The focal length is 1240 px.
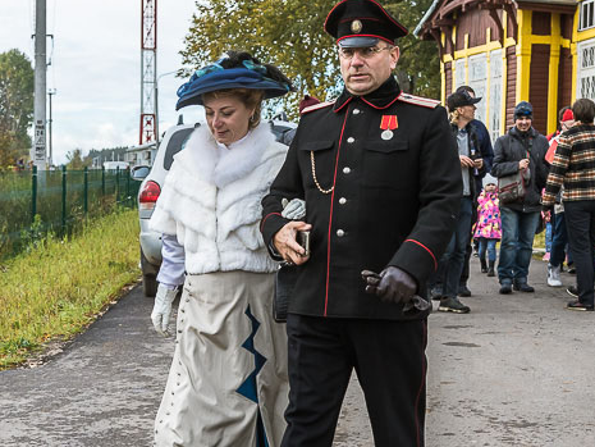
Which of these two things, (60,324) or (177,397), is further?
(60,324)

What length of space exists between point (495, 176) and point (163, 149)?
11.3 ft

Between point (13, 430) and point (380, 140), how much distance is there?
3346 millimetres

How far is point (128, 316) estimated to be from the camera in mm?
11448

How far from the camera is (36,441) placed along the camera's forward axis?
642 centimetres

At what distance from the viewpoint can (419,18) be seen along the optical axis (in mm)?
36465

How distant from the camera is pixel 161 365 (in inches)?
347

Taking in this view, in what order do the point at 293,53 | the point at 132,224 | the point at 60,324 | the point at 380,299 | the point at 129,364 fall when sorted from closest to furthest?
the point at 380,299, the point at 129,364, the point at 60,324, the point at 132,224, the point at 293,53

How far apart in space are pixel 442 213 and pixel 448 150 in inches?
8.8

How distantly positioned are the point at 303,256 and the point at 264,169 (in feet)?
1.73

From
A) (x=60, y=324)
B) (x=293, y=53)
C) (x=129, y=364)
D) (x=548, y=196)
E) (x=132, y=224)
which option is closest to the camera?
(x=129, y=364)

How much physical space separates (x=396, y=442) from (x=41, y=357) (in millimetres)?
5335

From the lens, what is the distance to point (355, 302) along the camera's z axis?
4.16 meters

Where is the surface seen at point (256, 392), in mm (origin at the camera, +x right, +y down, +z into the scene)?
(-149, 612, 4474)

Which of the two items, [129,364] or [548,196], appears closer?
[129,364]

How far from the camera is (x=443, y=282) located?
448 inches

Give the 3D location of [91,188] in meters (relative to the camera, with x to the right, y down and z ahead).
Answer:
(-4.08, -0.68, 24.47)

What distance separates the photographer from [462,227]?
1134 centimetres

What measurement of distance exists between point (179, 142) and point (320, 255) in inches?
321

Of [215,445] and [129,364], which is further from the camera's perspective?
[129,364]

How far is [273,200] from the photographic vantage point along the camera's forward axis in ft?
14.4

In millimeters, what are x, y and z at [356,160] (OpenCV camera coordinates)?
(201, -215, 4256)

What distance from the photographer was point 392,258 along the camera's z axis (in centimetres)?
418
